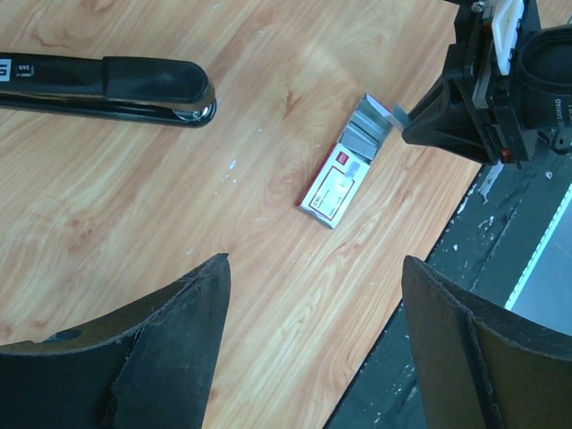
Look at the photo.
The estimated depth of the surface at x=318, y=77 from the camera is 34.6 cm.
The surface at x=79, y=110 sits 29.3 cm from the camera.
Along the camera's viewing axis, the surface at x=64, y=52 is 29.4 cm out.
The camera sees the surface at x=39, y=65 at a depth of 25.1 cm.
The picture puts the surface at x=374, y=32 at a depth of 35.9 cm.
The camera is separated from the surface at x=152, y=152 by 31.3 cm.
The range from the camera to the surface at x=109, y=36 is 30.1 cm.
